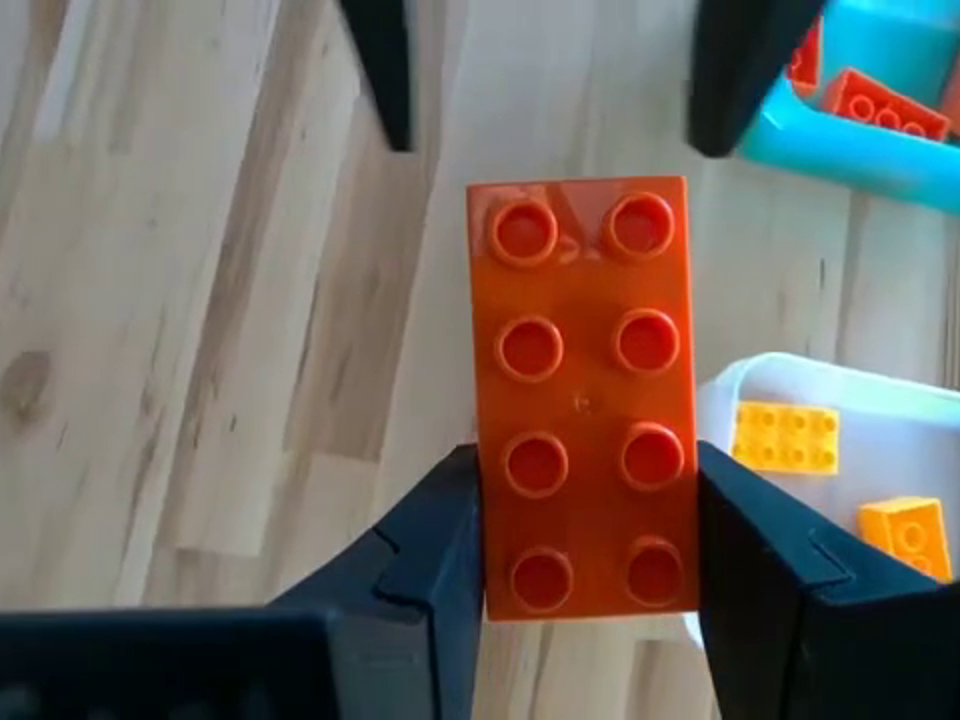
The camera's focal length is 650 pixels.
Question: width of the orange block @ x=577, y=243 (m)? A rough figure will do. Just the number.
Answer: 0.03

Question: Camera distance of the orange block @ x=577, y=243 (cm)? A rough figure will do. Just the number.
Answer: 9

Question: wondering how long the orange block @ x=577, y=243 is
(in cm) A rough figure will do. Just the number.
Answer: 6

